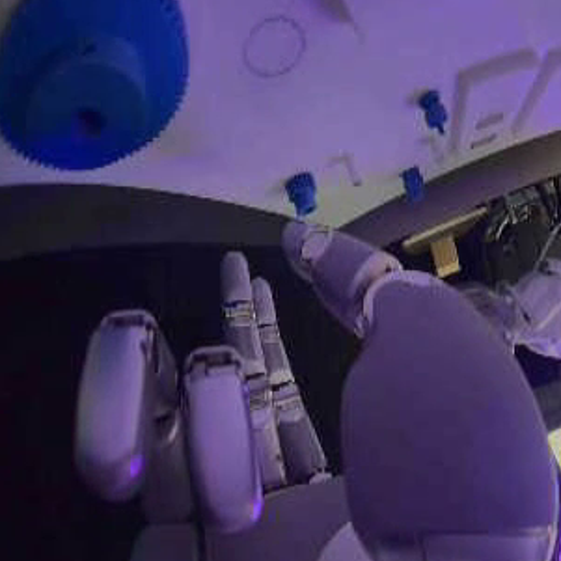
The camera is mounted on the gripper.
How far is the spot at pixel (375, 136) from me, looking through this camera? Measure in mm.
164 mm
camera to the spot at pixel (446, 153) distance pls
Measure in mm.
205 mm
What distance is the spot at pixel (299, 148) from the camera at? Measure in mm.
156 mm
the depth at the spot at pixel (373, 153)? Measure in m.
0.186 m
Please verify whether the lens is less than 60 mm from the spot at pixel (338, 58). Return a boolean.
False
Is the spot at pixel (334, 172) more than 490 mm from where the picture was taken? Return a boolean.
False
